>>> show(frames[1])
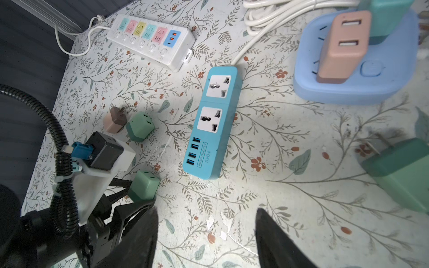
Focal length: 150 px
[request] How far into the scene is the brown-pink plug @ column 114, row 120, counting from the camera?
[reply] 330mm
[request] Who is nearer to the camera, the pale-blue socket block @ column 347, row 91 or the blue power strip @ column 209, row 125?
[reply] the pale-blue socket block
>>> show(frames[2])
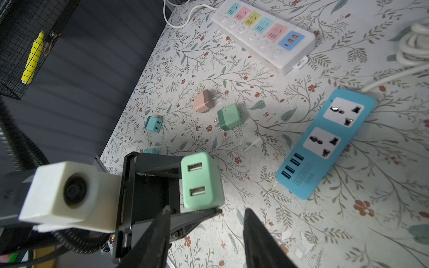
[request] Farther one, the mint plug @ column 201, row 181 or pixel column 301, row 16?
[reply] pixel column 301, row 16
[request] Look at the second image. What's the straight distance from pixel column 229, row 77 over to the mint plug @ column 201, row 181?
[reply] 312mm
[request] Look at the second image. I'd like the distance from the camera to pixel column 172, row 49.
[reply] 575mm
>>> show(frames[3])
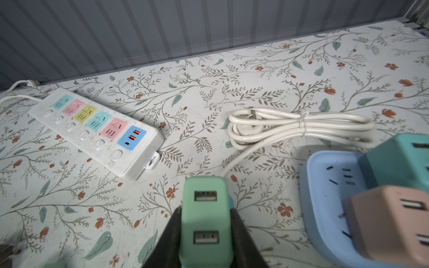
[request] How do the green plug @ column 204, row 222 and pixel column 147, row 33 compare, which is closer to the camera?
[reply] the green plug @ column 204, row 222
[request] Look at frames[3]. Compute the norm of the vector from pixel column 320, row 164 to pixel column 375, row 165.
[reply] 40mm
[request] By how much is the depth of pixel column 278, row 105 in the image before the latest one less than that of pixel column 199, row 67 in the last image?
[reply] 53mm
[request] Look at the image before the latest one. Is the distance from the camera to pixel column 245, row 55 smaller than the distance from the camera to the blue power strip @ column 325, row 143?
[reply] nope
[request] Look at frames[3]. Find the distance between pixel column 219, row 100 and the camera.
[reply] 277mm
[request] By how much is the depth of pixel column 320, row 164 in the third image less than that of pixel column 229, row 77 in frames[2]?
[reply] 223mm
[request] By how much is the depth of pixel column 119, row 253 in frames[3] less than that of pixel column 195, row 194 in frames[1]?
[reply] 64mm
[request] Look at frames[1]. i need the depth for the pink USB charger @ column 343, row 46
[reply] 124mm
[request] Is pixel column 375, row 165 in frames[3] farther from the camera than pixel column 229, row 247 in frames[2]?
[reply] nope
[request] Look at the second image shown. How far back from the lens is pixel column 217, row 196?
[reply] 122mm
